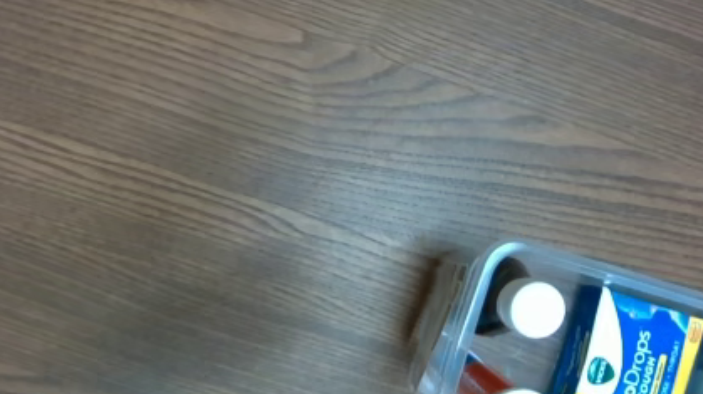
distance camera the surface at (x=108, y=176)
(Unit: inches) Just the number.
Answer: 14.3
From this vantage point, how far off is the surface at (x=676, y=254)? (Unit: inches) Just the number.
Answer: 16.7
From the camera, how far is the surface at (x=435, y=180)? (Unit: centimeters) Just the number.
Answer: 39.8
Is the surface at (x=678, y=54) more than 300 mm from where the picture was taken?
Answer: Yes.
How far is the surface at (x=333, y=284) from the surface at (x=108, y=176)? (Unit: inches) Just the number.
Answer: 6.8
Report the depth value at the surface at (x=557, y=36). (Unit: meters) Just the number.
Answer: 0.417
